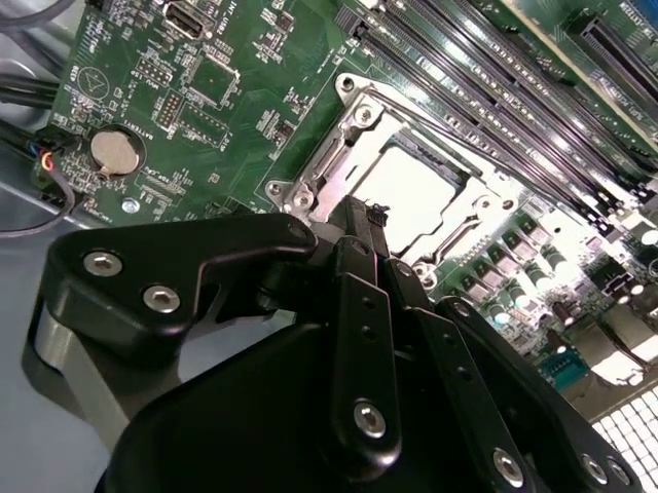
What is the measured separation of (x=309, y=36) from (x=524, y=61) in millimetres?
84

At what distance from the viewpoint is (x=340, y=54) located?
0.518 ft

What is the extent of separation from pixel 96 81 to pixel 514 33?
164 mm

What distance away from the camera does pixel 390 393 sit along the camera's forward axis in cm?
7.0

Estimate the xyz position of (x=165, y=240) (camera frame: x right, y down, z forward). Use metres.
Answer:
(-0.034, -0.001, 0.085)

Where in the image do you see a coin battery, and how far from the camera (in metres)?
(113, 151), 0.172 metres

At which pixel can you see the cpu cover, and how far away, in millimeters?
(338, 139), 169 millimeters

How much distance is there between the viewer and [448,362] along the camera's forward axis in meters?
0.085

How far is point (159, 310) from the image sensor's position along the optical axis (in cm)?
6.9

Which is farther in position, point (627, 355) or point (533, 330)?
point (533, 330)

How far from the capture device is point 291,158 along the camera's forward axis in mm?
180

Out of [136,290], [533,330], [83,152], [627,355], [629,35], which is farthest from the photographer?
[533,330]

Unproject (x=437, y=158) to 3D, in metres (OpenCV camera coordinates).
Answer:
(0.048, -0.037, 0.177)

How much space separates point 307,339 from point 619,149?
0.171m

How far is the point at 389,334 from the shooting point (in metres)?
0.086

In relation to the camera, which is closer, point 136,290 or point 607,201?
point 136,290

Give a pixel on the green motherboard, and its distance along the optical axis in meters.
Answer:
(154,63), 0.160 meters

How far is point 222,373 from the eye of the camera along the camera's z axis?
6.9 centimetres

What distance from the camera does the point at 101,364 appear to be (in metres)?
0.067

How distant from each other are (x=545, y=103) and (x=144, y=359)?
0.173 metres
